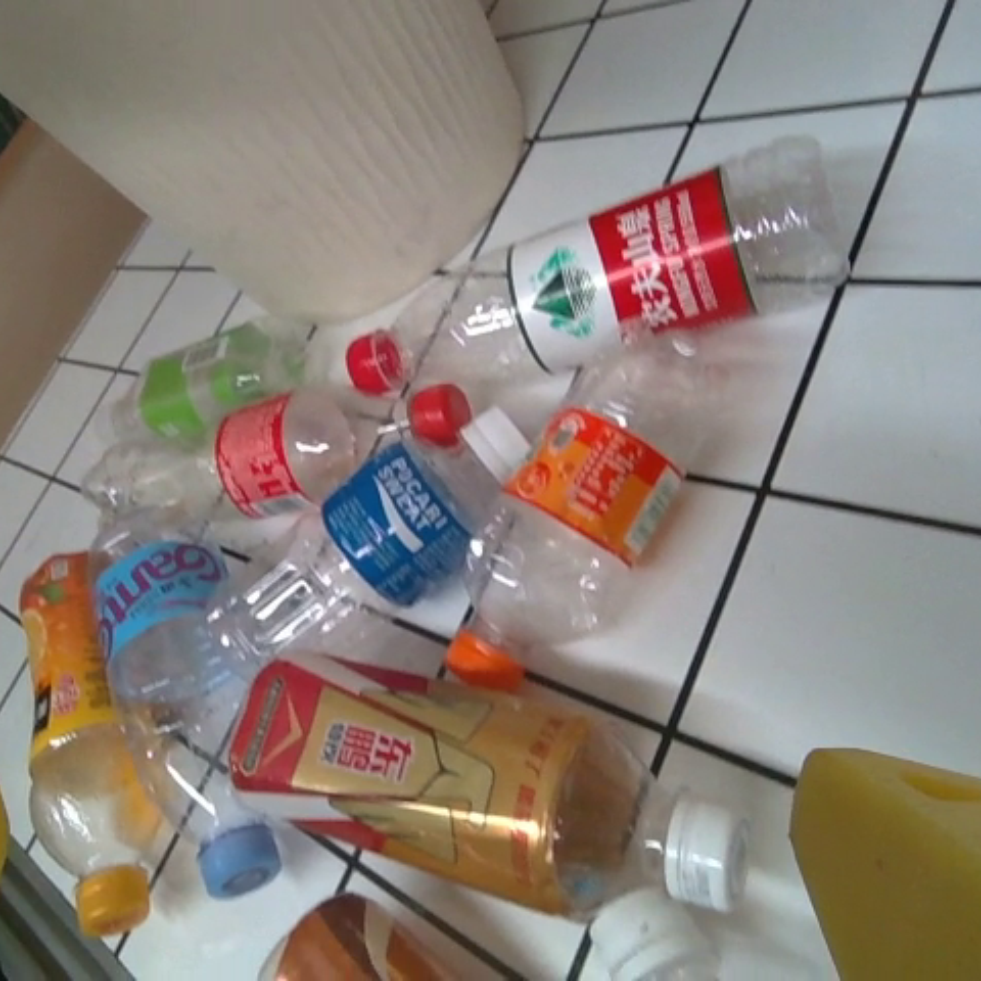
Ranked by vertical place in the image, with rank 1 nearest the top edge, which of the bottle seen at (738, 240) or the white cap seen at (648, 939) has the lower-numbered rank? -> the bottle
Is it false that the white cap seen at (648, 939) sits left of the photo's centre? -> yes
